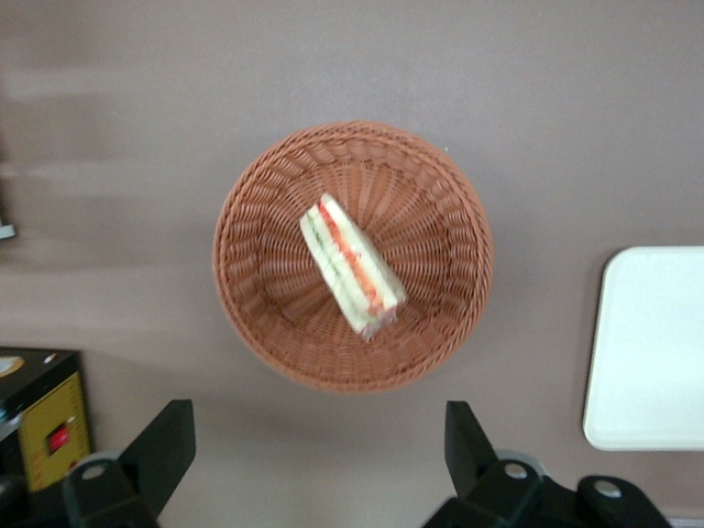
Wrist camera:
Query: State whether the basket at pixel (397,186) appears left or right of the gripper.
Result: right
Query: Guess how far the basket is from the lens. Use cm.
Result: 46.4 centimeters
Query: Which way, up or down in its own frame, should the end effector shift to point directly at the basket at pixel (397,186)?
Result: up
